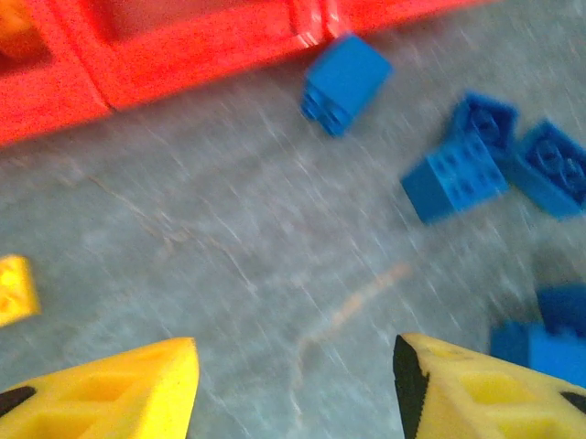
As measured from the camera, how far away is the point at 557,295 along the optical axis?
193 millimetres

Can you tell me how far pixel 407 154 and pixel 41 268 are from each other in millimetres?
220

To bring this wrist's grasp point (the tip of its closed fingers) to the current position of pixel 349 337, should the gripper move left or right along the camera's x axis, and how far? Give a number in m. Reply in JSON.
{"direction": "right", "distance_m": 0.032}

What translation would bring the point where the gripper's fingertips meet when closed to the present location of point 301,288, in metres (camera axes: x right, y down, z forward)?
(0.006, 0.003, 0.108)

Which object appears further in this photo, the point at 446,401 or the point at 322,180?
the point at 322,180

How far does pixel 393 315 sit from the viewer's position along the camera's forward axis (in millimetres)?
202

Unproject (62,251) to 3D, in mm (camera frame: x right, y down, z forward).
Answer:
(-125, 17, 198)

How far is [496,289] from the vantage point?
207 mm

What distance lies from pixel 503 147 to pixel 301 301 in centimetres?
14.3

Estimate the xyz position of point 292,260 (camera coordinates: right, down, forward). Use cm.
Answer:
(0.2, 2.3, 20.4)

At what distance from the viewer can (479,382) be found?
0.070 meters

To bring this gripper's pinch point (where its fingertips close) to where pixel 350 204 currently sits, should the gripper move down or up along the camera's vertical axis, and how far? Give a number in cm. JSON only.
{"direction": "up", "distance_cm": 4.4}

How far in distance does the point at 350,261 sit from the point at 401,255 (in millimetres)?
30

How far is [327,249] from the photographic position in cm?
20.7

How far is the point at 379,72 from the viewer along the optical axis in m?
0.194

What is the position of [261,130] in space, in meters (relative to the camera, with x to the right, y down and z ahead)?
(-0.016, -0.054, 0.217)

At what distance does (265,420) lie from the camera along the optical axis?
18.8 cm

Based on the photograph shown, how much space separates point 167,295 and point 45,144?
0.377 ft

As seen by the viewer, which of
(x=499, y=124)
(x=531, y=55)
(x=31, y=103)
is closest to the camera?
(x=31, y=103)

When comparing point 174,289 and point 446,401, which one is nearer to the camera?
point 446,401

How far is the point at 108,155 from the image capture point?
0.209 m

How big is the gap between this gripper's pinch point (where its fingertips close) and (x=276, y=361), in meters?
0.109

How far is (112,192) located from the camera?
206 millimetres

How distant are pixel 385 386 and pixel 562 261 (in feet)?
0.428

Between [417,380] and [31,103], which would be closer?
[417,380]

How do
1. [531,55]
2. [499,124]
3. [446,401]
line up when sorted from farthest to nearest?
1. [531,55]
2. [499,124]
3. [446,401]

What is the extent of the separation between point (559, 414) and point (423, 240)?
0.523ft
